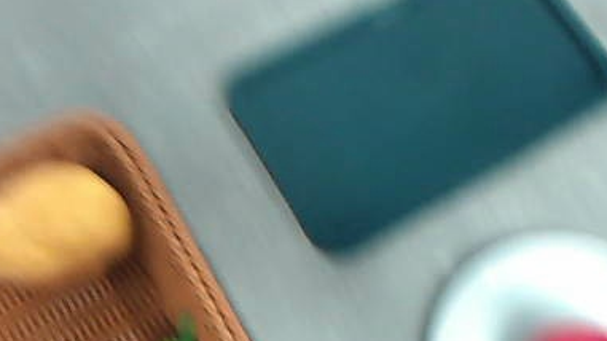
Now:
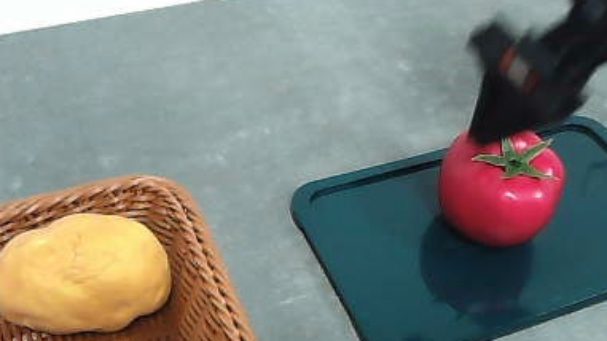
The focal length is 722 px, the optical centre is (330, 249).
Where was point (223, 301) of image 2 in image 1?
[179, 245]
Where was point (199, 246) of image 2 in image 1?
[147, 188]
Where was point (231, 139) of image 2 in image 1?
[152, 21]
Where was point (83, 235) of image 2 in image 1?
[42, 204]
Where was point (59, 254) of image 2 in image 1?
[26, 229]
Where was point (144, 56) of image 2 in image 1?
out of view
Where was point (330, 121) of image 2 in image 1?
out of view
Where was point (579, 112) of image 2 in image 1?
out of view
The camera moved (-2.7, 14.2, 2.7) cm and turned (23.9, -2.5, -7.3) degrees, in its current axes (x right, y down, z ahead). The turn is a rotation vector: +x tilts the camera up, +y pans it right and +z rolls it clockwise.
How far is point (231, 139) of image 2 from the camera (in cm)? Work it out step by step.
Match in image 1: (152, 21)
Lens distortion: small
Corrected for the turn = (152, 21) rotated by (-23.9, 2.5, 7.3) degrees = (203, 312)
Shift in y = 312 - 139 = 173 px
Pixels from centre = 312 - 249 = 63 px
Depth = (focal length * move down - pixels from centre * move ahead) / shift = (722 * 14.2 - 63 * 2.7) / 173 = (10252.4 - 170.1) / 173 = 10082.3 / 173 = 58.3 cm
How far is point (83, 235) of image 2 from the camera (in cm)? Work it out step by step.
Match in image 1: (42, 204)
Lens distortion: small
Corrected for the turn = (42, 204) rotated by (-23.9, 2.5, 7.3) degrees = (53, 477)
Shift in y = 477 - 235 = 242 px
Pixels from centre = 477 - 249 = 228 px
Depth = (focal length * move down - pixels from centre * move ahead) / shift = (722 * 14.2 - 228 * 2.7) / 242 = (10252.4 - 615.6) / 242 = 9636.8 / 242 = 39.8 cm
